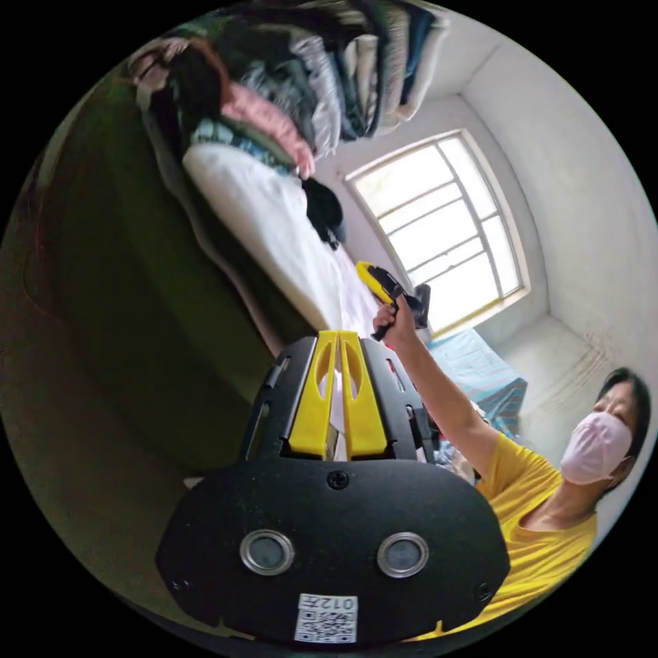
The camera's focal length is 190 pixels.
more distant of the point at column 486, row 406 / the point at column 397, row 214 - the point at column 397, row 214
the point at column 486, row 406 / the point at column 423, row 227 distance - 254 centimetres
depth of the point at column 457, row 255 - 251 centimetres
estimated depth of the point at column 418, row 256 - 266 centimetres
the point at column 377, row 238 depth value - 261 centimetres
